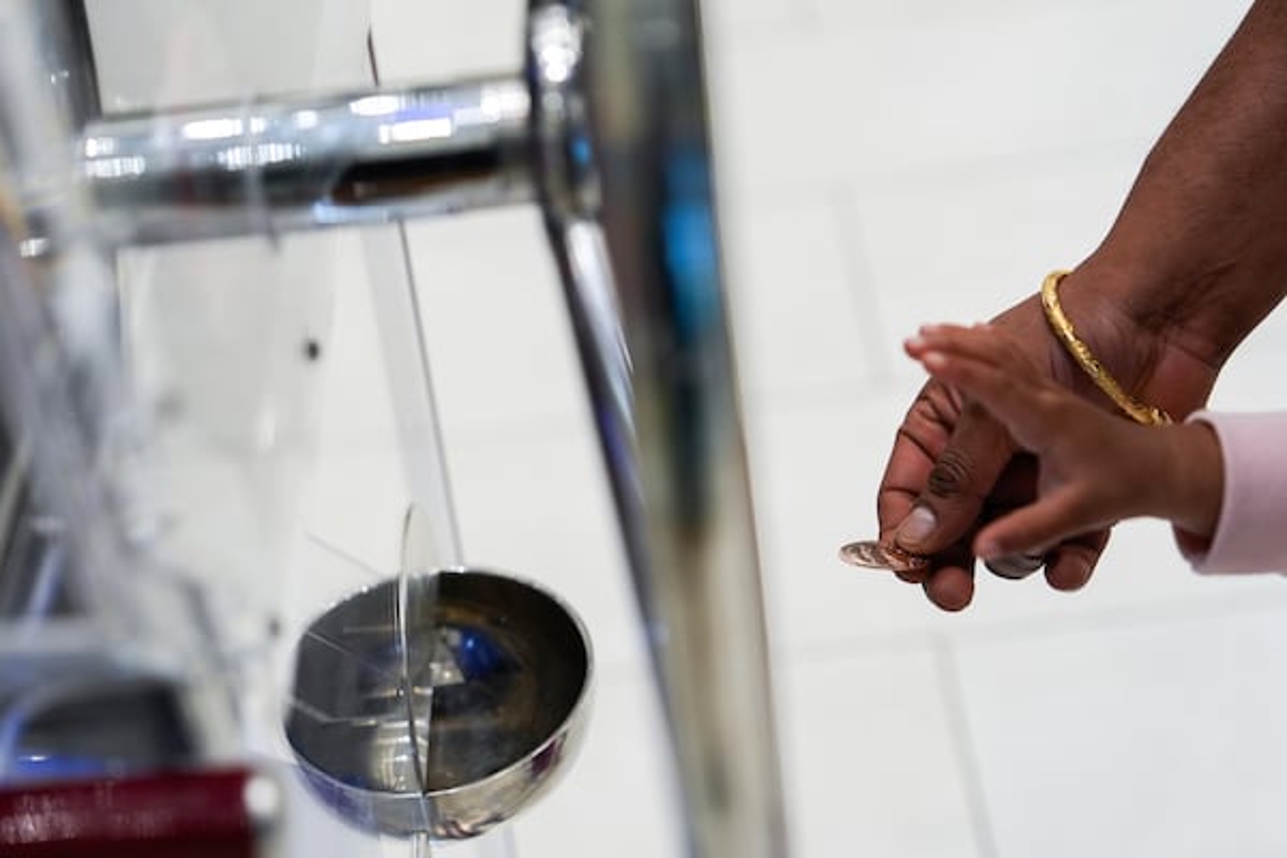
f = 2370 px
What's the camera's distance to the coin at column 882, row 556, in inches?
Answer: It's roughly 33.6 in from the lens.
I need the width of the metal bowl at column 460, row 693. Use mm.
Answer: Close to 96 mm.
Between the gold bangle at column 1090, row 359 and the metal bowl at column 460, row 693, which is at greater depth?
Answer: That would be the gold bangle.
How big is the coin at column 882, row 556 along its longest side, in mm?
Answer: Somewhere around 31 mm.
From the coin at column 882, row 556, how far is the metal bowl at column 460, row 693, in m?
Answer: 0.181 m or so.
